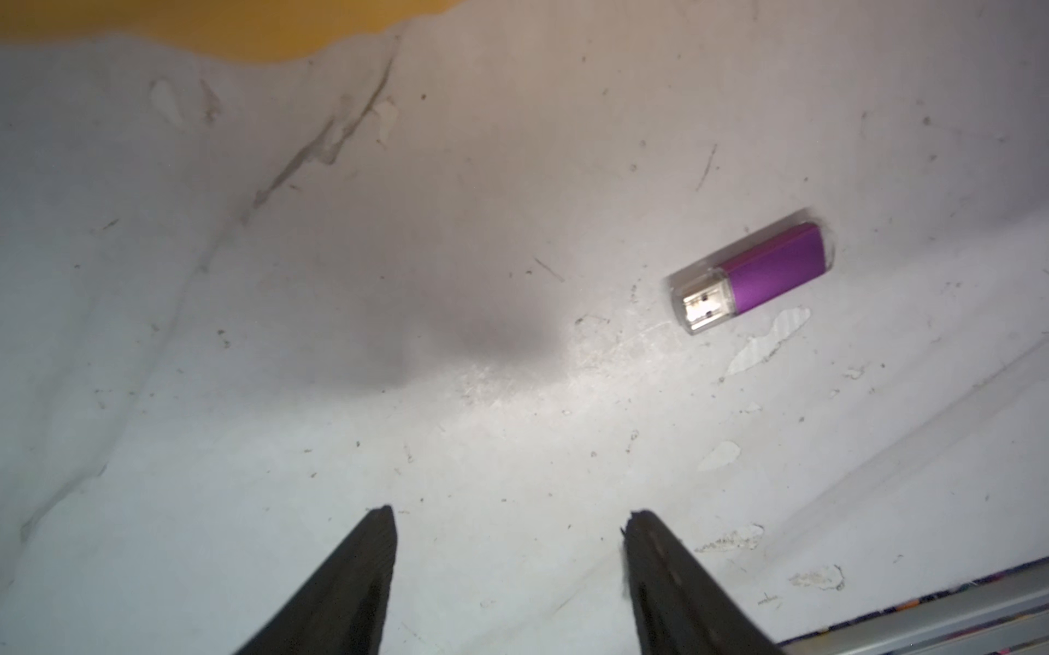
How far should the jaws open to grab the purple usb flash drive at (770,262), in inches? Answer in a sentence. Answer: In reality, the purple usb flash drive at (770,262) is 0.8 inches wide.
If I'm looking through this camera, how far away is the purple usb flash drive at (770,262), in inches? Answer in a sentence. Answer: The purple usb flash drive at (770,262) lies at roughly 4.5 inches from the camera.
